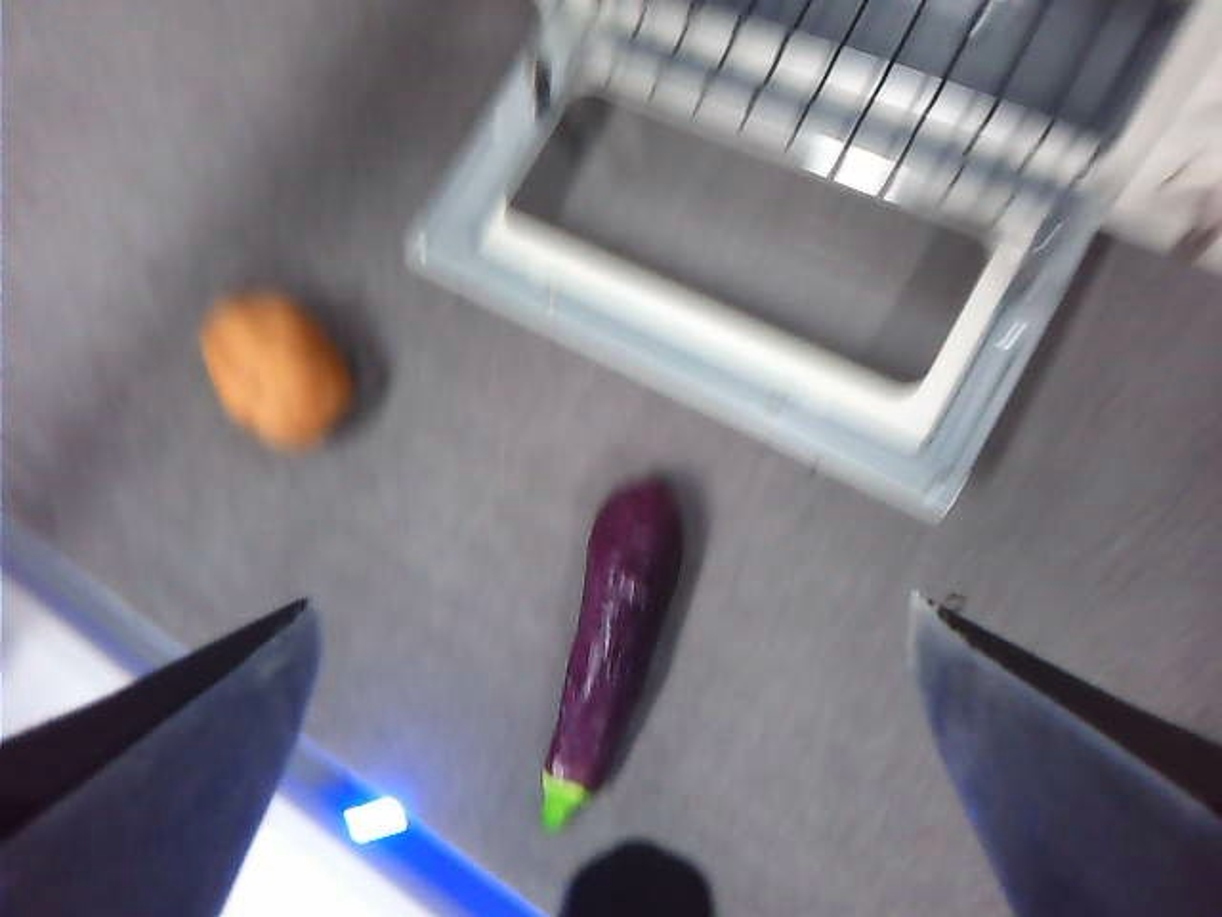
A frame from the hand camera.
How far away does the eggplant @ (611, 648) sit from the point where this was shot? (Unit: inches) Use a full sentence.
From where the picture was taken, the eggplant @ (611, 648) is about 15.5 inches away.
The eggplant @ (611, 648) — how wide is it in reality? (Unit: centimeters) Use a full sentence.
For the eggplant @ (611, 648), the width is 3.7 centimeters.
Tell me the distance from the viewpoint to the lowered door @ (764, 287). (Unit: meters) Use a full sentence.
The lowered door @ (764, 287) sits 0.443 meters from the camera.
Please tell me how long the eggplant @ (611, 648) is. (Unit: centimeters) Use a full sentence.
At full length, the eggplant @ (611, 648) measures close to 15.3 centimeters.
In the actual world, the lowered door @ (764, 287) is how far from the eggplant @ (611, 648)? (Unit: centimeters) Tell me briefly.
Straight-line distance, the lowered door @ (764, 287) to the eggplant @ (611, 648): 19.8 centimeters.
